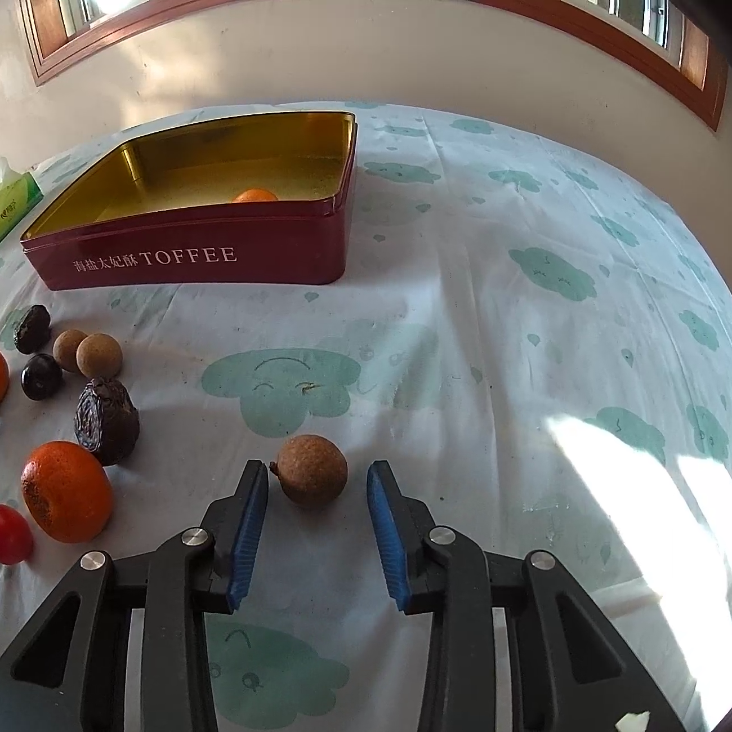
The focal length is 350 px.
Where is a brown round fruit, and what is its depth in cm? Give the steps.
Pixel: (312, 469)
Endpoints: (291, 437), (331, 502)
Apparent size = sqrt((331 - 291)^2 + (502 - 437)^2) = 76 px
True size: about 2.6 cm
Distance from the camera = focal length * true size / apparent size = 350 * 2.6 / 76 = 12.0 cm
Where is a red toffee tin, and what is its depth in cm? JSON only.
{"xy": [205, 259], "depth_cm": 17.4}
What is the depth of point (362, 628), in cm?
9.7
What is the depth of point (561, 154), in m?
0.319
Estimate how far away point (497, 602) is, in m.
0.061
